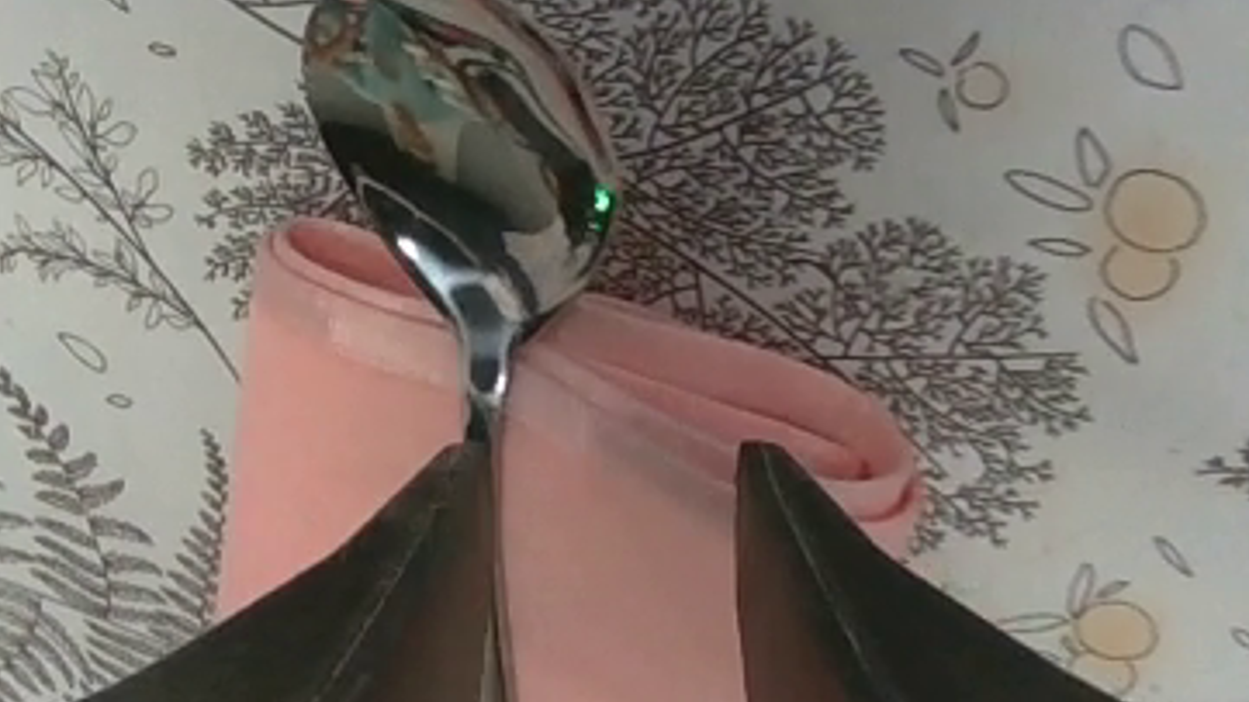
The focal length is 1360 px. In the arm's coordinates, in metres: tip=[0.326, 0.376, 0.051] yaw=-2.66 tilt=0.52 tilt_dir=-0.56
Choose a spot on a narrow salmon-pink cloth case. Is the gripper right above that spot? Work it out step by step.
Narrow salmon-pink cloth case: pixel (634, 409)
Going straight down, the gripper lands at: (656, 399)
Offset right in the image ≈ -0.003 m
Offset up in the image ≈ -0.001 m
Image right, in the arm's axes = (cos(yaw), sin(yaw)) = (cos(-2.66), sin(-2.66)) = (-0.886, -0.463)
Image up, in the arm's axes = (-sin(yaw), cos(yaw)) = (0.463, -0.886)
Move = offset right * image right + offset up * image up = -0.003 * (-0.886, -0.463) + (-0.001) * (0.463, -0.886) = (0.002, 0.002) m
New position = tip + move = (0.326, 0.376) + (0.002, 0.002) = (0.328, 0.378) m
Length of the move = sqrt(0.002^2 + 0.002^2) = 0.003 m
Lined up (within 0.02 m)? 0.003 < 0.02, so yes
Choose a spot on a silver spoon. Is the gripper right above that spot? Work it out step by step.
Silver spoon: pixel (458, 122)
Going straight down, the gripper lands at: (656, 399)
Offset right in the image ≈ -0.018 m
Offset up in the image ≈ 0.037 m
Image right, in the arm's axes = (cos(yaw), sin(yaw)) = (cos(-2.66), sin(-2.66)) = (-0.886, -0.463)
Image up, in the arm's axes = (-sin(yaw), cos(yaw)) = (0.463, -0.886)
Move = offset right * image right + offset up * image up = -0.018 * (-0.886, -0.463) + 0.037 * (0.463, -0.886) = (0.033, -0.024) m
New position = tip + move = (0.326, 0.376) + (0.033, -0.024) = (0.359, 0.352) m
Length of the move = sqrt(0.033^2 + (-0.024)^2) = 0.041 m
Lined up (within 0.02 m)? 0.041 >= 0.02, so no
